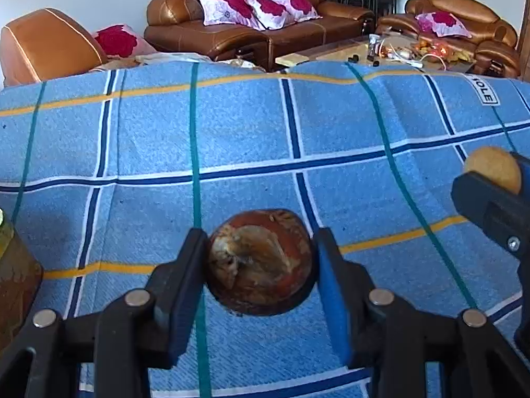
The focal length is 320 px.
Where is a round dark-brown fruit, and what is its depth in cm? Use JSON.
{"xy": [261, 262], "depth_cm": 9.9}
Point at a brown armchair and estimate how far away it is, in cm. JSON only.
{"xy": [44, 50], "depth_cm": 90.4}
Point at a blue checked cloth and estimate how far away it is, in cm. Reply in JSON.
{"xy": [243, 139], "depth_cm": 24.6}
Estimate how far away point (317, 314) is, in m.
0.15
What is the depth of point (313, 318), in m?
0.15
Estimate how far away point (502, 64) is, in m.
2.26
